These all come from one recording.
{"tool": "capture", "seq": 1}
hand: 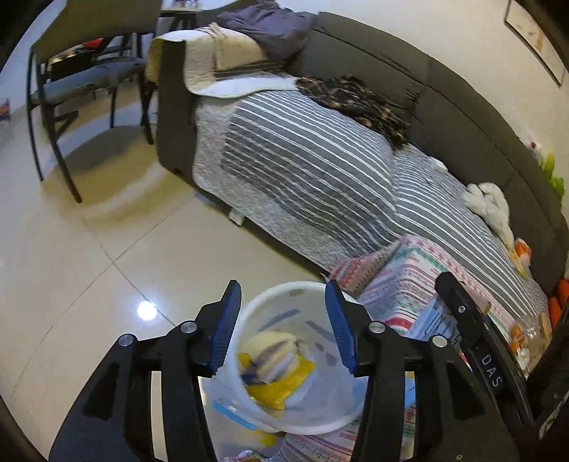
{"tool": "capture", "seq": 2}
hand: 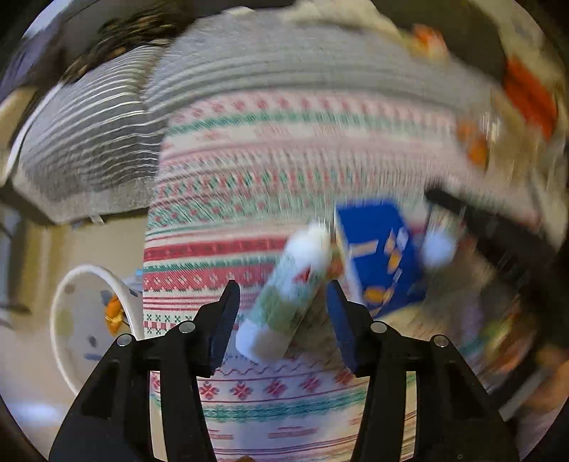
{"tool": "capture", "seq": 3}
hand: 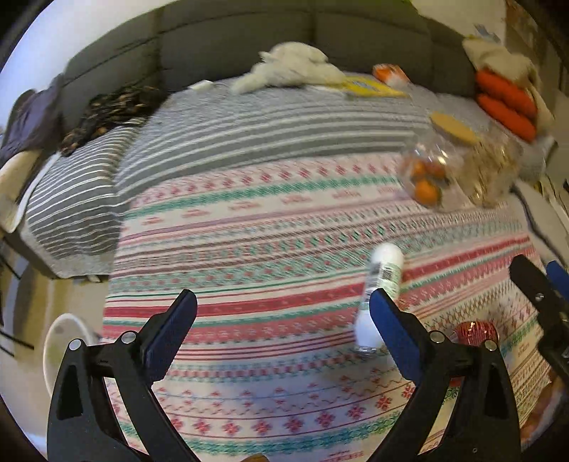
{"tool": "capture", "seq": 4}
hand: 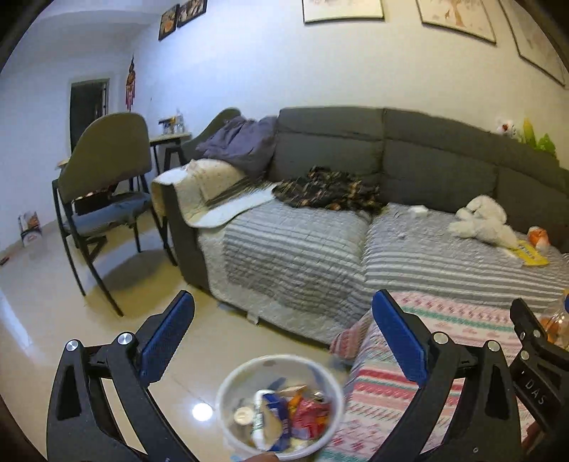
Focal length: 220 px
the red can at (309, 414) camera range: 25.4 cm
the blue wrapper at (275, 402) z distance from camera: 25.7 cm
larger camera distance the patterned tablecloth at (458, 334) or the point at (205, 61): the point at (205, 61)
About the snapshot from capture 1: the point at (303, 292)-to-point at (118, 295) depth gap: 15.7 cm
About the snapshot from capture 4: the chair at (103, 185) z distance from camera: 58.9 cm
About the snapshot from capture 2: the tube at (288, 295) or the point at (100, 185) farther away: the point at (100, 185)
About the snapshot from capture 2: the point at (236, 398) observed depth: 13.9 cm
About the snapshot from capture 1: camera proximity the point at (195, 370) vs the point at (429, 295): the point at (195, 370)
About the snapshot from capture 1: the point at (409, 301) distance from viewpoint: 29.1 cm
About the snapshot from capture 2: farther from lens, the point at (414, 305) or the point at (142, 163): the point at (142, 163)
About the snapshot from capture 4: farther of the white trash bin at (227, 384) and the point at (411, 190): the point at (411, 190)
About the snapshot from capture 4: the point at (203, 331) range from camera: 71.9 cm
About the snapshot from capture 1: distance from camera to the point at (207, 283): 54.3 cm
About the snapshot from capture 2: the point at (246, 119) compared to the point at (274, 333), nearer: the point at (274, 333)
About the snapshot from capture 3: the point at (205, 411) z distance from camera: 14.4 cm
